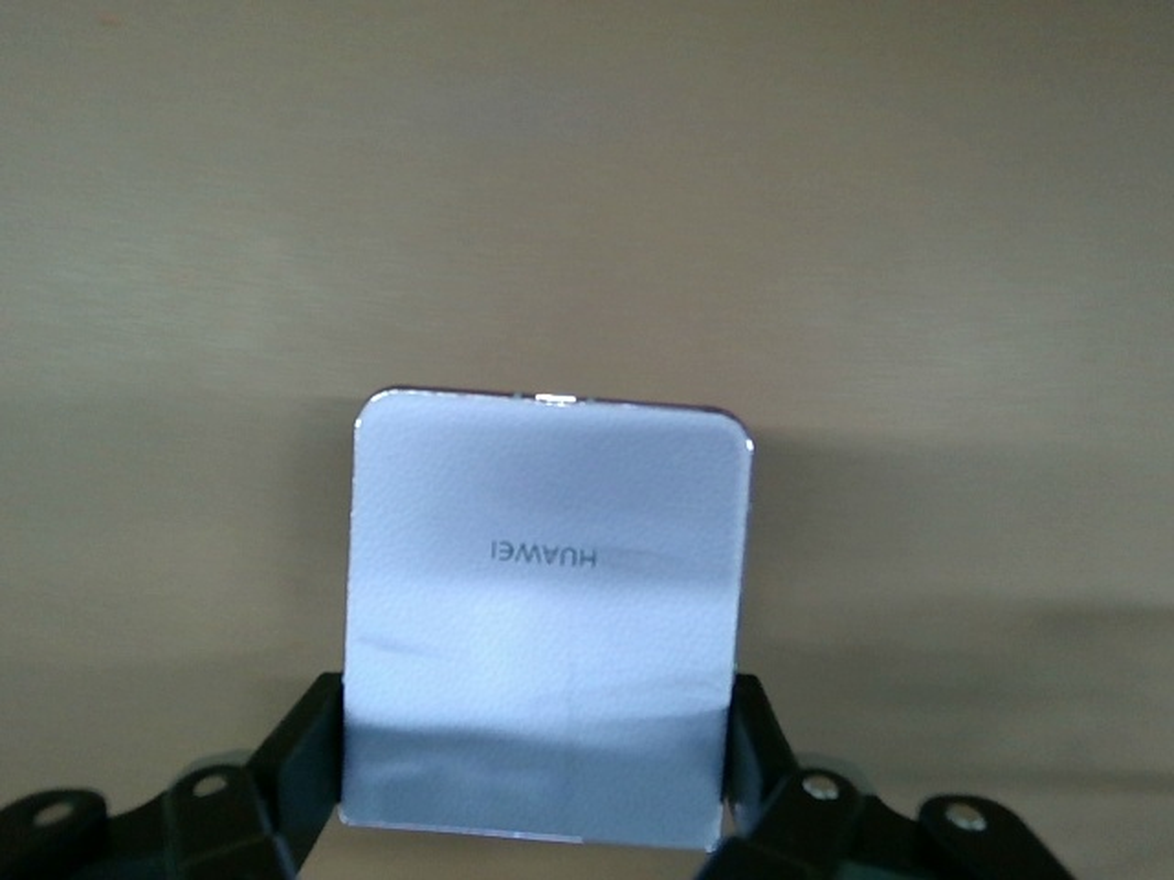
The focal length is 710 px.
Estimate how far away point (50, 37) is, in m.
0.157
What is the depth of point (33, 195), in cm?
15.9
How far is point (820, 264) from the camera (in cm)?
17.9
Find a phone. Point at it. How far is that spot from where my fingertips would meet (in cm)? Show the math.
Where the fingertips would meet: pixel (544, 701), depth: about 16.4 cm
Phone: pixel (543, 585), depth: about 13.4 cm
Forward = object depth - fingertip depth = 13.4 - 16.4 = -3.0 cm
Right of the fingertips: about 0.2 cm
Down from the fingertips: about -3.3 cm
Distance = sqrt(forward^2 + right^2 + down^2) = sqrt((-3.0)^2 + 0.2^2 + (-3.3)^2) = 4.5 cm
